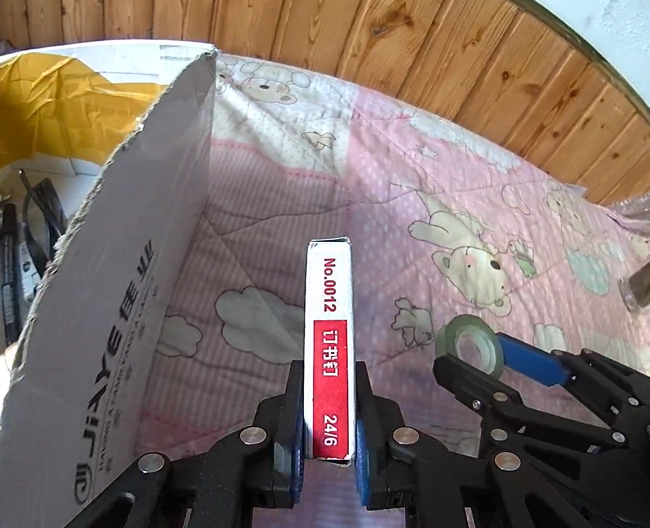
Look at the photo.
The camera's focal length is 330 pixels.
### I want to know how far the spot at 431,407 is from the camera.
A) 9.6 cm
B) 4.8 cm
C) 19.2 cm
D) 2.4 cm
C

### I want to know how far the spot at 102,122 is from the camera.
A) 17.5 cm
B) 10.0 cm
A

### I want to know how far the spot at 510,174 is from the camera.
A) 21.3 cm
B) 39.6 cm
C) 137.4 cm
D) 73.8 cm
B

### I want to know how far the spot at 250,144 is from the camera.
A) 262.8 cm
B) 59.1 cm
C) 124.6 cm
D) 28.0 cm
D

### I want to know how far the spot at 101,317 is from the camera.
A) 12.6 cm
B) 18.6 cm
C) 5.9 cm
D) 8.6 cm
D

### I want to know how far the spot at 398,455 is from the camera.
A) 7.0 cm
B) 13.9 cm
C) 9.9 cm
A

